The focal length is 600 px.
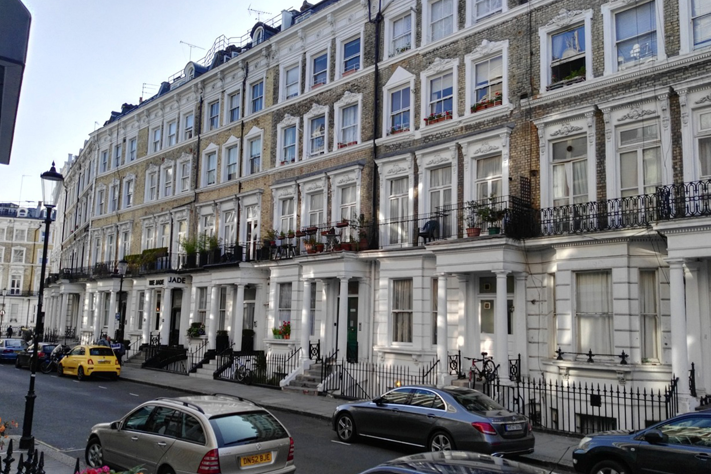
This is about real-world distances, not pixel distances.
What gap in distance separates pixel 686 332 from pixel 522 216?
18.6 ft

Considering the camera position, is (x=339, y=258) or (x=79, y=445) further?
(x=339, y=258)

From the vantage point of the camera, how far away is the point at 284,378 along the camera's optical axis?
912 inches

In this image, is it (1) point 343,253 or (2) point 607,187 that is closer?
(2) point 607,187

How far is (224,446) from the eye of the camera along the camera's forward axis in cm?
807

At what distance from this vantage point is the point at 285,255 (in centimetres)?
2627

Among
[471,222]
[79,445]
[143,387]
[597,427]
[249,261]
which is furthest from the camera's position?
[249,261]

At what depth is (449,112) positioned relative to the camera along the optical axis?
21472 mm

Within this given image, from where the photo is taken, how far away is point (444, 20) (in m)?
22.2

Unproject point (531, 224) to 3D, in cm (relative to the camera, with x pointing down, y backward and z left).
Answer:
(-37, -1824, -533)

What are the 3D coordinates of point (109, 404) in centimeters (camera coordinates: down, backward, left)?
(510, -1833, 747)

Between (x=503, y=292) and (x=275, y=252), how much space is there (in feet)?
39.4

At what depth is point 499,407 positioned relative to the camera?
1227cm

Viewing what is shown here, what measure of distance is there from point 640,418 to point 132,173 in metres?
34.5

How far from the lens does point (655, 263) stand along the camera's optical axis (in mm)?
15813

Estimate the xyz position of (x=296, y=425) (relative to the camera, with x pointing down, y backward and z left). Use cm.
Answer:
(494, -1582, 156)

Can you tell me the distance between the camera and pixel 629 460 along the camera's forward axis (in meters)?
9.27

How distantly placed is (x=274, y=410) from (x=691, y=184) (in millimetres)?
13105

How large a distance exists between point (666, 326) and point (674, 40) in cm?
755

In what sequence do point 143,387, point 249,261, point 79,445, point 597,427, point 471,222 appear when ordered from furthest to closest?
point 249,261 > point 143,387 > point 471,222 > point 597,427 > point 79,445

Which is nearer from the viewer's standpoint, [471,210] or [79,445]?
[79,445]

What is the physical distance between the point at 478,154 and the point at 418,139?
115 inches

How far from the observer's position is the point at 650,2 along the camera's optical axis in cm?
1669
